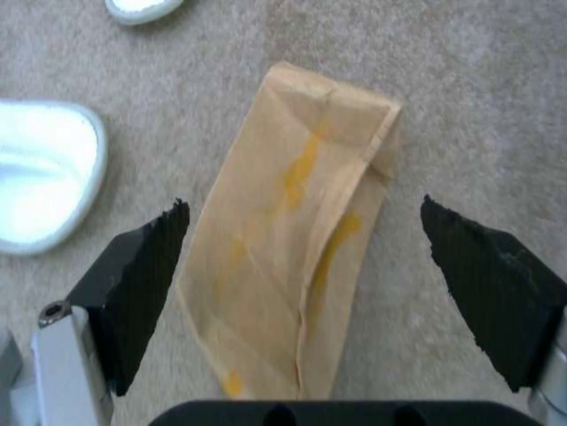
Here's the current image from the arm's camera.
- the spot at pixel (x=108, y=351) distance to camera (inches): 3
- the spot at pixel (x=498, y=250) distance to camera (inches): 3
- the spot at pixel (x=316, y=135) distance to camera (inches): 7
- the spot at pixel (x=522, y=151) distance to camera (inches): 9
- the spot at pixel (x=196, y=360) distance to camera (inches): 9
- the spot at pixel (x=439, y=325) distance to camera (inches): 8
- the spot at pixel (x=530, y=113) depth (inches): 10
